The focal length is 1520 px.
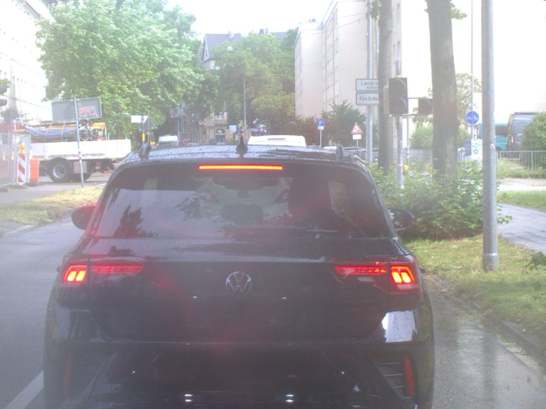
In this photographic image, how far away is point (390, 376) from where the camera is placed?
252 inches

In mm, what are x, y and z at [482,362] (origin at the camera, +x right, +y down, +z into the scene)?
(880, 660, 6413)

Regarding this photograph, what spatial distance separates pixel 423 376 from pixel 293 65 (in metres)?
34.8

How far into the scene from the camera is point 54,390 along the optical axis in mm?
6381

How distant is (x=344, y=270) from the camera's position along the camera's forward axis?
6.45 meters

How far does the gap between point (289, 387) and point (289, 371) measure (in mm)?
76

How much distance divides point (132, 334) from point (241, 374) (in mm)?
479

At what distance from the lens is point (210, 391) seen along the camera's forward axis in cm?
634

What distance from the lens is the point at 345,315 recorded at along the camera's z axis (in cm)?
645

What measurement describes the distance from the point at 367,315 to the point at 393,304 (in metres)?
0.17

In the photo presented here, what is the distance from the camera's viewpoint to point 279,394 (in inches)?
247

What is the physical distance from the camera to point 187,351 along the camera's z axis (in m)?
6.39

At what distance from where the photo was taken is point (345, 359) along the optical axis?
252 inches

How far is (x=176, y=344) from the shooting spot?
6399mm

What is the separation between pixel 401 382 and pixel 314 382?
1.46ft

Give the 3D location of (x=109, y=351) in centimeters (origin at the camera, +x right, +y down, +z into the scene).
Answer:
(-69, 61, 642)

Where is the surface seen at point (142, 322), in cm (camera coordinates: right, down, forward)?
(-55, 49, 642)

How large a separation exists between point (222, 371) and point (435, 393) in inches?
34.8
